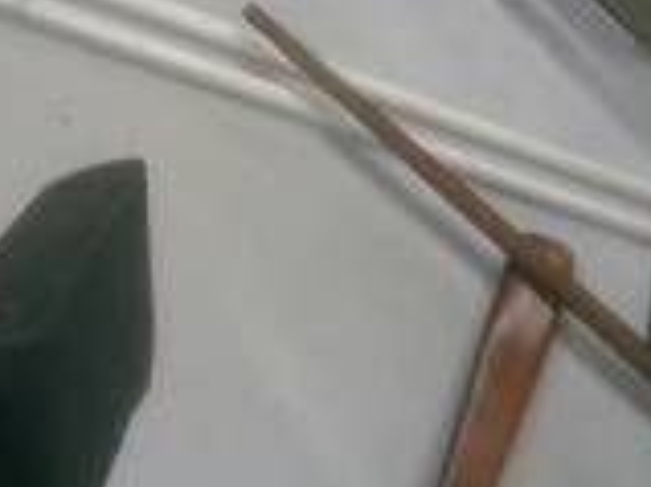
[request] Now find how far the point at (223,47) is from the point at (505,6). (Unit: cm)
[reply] 8.3 cm
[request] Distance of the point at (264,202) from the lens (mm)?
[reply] 227 mm
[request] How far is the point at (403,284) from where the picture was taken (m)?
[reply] 0.217 m
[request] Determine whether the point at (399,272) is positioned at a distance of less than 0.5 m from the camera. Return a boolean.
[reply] true
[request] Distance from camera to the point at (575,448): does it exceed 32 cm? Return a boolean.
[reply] false
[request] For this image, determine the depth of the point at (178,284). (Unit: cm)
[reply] 21.7 cm
